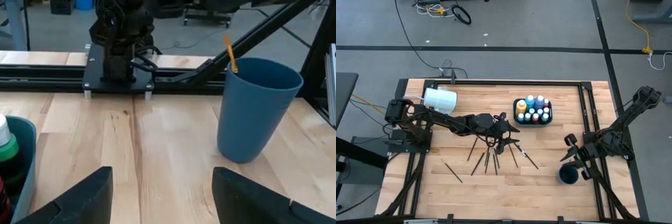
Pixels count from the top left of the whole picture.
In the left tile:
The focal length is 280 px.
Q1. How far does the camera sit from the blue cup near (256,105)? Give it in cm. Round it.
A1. 31

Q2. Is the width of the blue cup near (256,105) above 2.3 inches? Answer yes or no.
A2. yes

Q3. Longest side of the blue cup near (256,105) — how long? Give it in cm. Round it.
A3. 13

